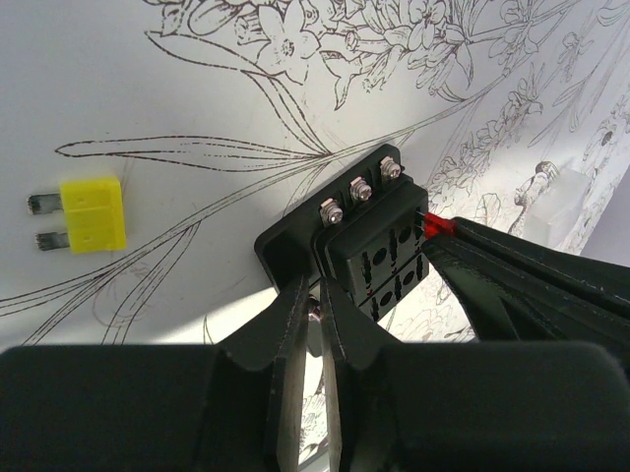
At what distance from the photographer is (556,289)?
0.392ft

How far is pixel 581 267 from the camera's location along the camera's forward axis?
0.12 metres

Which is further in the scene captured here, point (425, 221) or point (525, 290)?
point (425, 221)

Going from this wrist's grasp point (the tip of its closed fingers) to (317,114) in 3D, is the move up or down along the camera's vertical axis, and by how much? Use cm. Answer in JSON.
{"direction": "up", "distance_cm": 5.8}

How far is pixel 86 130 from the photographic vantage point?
0.09 meters

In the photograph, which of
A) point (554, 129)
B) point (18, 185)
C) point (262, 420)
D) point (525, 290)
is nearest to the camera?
point (262, 420)

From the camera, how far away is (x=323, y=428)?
0.809ft

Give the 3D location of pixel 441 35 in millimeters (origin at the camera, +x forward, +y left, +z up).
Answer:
(147, -49, 78)

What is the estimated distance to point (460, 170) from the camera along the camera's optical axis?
0.675ft

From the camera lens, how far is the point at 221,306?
5.46 inches

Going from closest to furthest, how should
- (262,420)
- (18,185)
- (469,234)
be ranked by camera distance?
(262,420), (18,185), (469,234)

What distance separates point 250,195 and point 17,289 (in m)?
0.07

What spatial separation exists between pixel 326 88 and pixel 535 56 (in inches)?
5.70

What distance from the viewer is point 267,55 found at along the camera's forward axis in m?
0.11

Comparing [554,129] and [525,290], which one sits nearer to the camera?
[525,290]

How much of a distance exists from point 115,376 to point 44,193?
0.07 meters

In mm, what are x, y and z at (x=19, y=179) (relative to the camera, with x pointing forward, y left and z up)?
(82, 64, 13)

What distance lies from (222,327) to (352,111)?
92mm

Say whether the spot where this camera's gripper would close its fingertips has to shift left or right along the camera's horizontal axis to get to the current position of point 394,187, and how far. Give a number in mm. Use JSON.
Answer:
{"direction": "right", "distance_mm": 38}

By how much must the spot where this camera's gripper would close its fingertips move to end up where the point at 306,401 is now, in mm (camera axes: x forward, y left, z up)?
(66, -1, -74)

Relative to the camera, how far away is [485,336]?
15.4 centimetres

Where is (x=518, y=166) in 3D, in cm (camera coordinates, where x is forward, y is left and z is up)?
(25.5, -13.5, 4.7)

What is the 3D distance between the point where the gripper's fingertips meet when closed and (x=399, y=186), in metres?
0.06

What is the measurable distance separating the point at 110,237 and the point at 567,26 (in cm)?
24.8

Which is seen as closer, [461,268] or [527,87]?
[461,268]

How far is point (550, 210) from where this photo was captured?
1.004ft

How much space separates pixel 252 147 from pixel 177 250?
0.04 meters
